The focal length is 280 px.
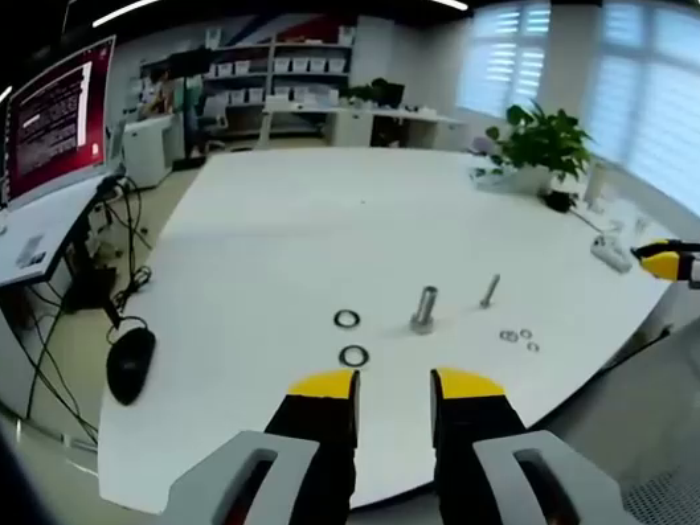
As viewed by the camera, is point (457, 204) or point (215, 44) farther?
point (215, 44)

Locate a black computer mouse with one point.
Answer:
(130, 361)

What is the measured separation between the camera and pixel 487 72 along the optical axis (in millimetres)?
2868

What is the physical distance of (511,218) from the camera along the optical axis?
678mm

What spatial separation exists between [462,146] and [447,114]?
0.969 m

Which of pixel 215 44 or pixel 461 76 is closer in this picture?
pixel 461 76

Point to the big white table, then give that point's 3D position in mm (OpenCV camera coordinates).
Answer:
(282, 228), at (-139, -68, 560)

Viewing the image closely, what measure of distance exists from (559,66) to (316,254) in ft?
10.659

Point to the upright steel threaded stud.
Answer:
(424, 308)

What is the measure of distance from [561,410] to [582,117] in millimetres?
2890

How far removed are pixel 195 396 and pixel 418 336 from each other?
29.1cm

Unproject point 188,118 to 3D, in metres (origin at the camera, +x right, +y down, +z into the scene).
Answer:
(-2.400, -1.963, 3.133)

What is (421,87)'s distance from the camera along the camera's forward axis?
449.4 cm

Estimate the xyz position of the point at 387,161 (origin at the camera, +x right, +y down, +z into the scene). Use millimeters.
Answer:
(135, -384, 1016)

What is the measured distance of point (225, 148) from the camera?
13.122 feet

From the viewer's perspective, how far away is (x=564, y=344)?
32.1cm

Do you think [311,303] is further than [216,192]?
No

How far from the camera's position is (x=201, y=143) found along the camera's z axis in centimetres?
368.4

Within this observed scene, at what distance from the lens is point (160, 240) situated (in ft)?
1.639

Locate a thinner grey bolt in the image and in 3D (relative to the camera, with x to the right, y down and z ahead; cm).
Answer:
(490, 291), at (20.7, 4.6, 37.8)

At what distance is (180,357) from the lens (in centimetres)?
29.6
